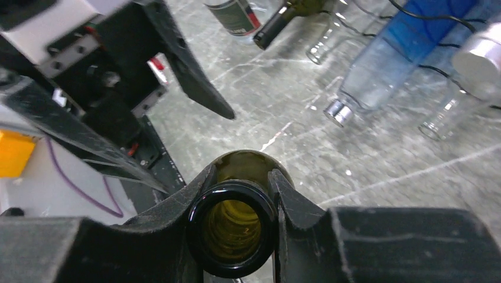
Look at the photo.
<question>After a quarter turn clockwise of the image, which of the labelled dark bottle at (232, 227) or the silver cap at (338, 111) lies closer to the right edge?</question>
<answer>The silver cap.</answer>
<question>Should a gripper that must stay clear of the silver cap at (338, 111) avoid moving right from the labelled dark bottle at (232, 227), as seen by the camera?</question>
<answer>Yes.</answer>
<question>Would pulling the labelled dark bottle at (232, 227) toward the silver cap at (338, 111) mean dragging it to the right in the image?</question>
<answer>Yes.</answer>
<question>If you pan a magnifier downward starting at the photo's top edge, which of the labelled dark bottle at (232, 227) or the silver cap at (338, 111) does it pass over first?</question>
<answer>The silver cap.</answer>
